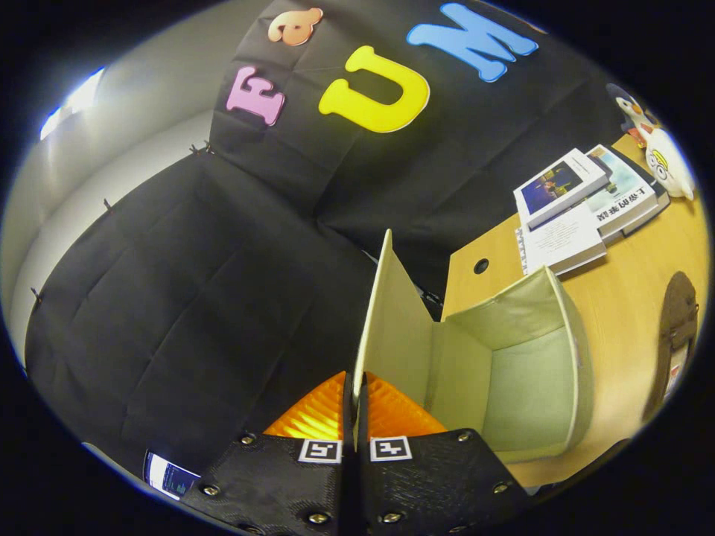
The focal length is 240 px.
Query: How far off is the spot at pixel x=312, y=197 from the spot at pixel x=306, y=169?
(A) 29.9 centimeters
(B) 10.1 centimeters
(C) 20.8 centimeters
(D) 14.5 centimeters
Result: D
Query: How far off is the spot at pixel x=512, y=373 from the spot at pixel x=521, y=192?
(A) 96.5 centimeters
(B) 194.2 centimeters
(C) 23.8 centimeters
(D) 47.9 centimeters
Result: D
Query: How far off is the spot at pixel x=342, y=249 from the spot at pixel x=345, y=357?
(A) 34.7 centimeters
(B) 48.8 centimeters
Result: B
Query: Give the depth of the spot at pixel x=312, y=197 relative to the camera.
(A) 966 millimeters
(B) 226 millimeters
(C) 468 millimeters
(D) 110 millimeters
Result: A
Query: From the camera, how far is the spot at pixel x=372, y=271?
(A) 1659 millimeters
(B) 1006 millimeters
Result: B
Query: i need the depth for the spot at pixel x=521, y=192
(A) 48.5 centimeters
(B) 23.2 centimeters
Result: A
